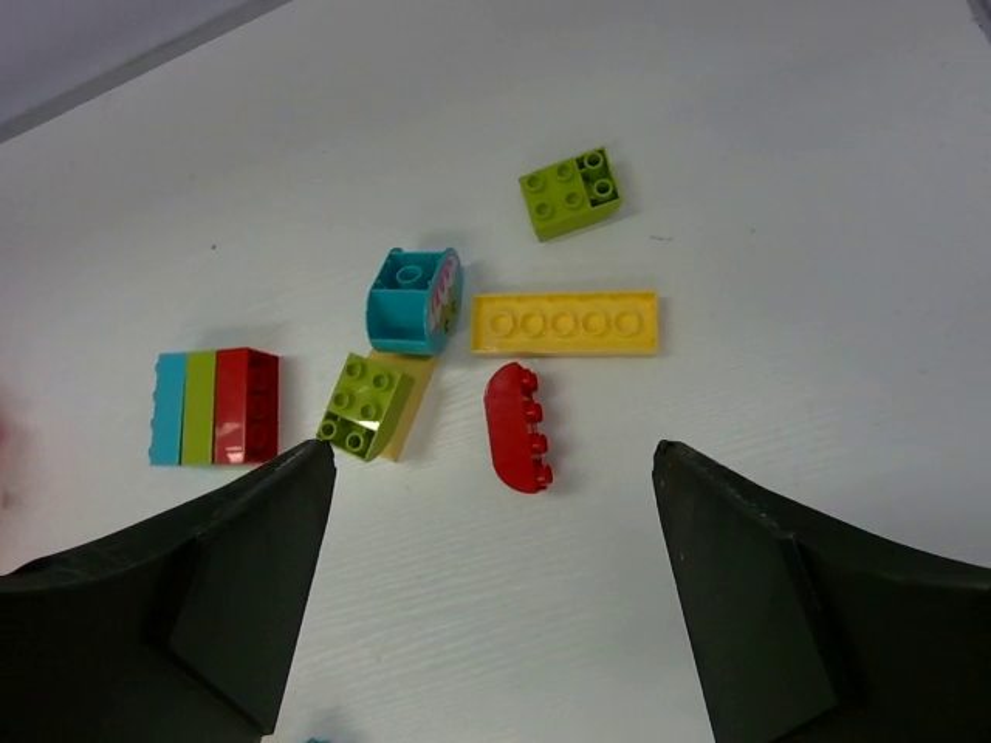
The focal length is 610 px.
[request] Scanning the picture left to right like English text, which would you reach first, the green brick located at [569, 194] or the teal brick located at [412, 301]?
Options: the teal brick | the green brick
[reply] the teal brick
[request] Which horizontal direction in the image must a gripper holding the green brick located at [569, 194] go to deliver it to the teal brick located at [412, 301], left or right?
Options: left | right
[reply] left
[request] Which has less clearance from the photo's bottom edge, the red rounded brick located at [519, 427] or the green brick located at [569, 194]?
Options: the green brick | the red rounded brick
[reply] the red rounded brick
